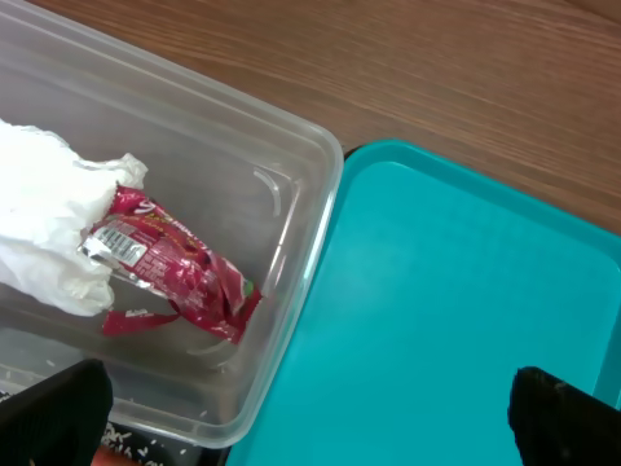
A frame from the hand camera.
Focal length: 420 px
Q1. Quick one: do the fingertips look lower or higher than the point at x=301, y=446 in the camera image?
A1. Higher

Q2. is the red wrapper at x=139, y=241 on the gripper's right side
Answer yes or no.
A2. No

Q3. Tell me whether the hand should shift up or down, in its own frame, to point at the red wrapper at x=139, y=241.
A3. Down

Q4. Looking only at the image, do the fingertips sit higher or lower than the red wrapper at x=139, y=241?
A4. Lower

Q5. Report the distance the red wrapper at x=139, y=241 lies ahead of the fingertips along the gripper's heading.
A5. 152 mm

